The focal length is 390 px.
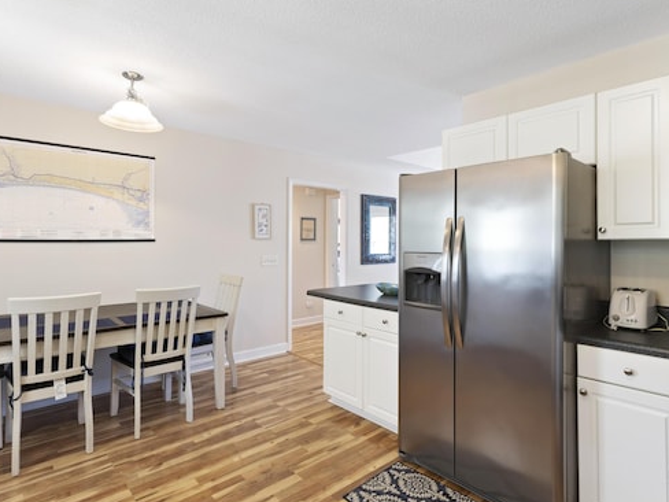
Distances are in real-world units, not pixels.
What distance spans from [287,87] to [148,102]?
1192 millimetres

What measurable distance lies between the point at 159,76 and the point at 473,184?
2158mm

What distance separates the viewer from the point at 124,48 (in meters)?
2.25

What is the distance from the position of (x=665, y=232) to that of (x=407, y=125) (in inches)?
92.6

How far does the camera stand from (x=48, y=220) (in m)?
3.12

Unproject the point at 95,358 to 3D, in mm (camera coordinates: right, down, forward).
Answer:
(-2053, 922, 3363)

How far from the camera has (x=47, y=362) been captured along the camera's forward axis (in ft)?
7.48

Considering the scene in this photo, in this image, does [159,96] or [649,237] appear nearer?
[649,237]

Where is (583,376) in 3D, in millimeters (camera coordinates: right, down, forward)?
(1126, 568, 1795)

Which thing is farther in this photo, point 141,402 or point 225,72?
point 141,402

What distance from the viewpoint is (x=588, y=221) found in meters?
1.98

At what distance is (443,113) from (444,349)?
84.3 inches

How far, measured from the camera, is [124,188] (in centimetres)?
349

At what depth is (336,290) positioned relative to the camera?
10.9ft

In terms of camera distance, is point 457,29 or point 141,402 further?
point 141,402

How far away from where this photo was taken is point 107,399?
10.9 ft

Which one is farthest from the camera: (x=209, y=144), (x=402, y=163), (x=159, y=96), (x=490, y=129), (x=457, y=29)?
(x=402, y=163)

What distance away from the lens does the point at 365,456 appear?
245 centimetres

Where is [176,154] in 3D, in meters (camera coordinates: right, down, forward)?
(-1.54, -0.94, 3.82)

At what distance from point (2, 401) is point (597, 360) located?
345 centimetres

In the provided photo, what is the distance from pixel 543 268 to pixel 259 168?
338 centimetres

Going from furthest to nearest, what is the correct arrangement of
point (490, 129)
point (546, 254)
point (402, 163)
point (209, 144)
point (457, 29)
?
point (402, 163) > point (209, 144) > point (490, 129) > point (457, 29) > point (546, 254)

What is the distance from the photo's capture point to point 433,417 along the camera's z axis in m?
2.20
